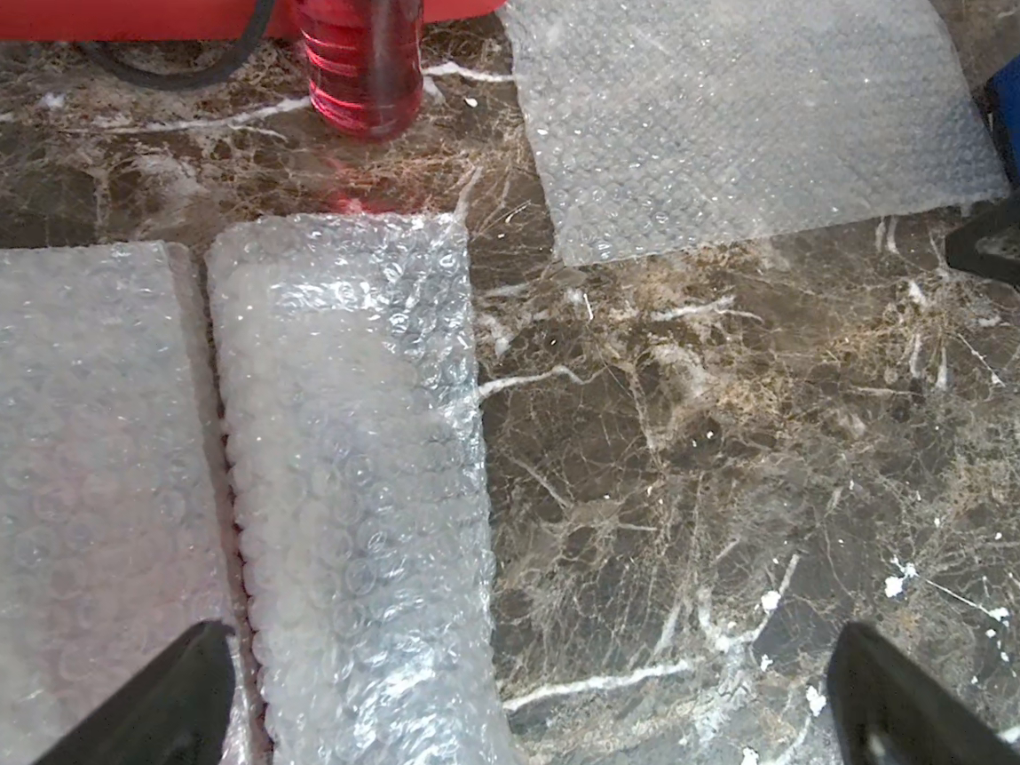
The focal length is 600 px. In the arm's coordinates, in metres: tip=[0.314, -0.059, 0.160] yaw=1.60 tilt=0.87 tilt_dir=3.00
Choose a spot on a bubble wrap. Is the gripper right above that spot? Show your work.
Bubble wrap: at (736, 64)
Where the gripper would land: (468, 613)
Offset right in the picture ≈ 0.157 m
Offset up in the picture ≈ 0.278 m
Picture right, in the arm's axes = (cos(yaw), sin(yaw)) = (cos(1.60), sin(1.60)) = (-0.029, 1.000)
Picture up, in the arm's axes = (-sin(yaw), cos(yaw)) = (-1.000, -0.029)
Move = offset right × picture right + offset up × picture up = 0.157 × (-0.029, 1.000) + 0.278 × (-1.000, -0.029) = (-0.283, 0.149) m
New position = tip + move = (0.314, -0.059) + (-0.283, 0.149) = (0.031, 0.090) m
Distance to move = √((-0.283)² + 0.149²) = 0.320 m
Lined up (within 0.02 m)? 0.320 ≥ 0.02, so no
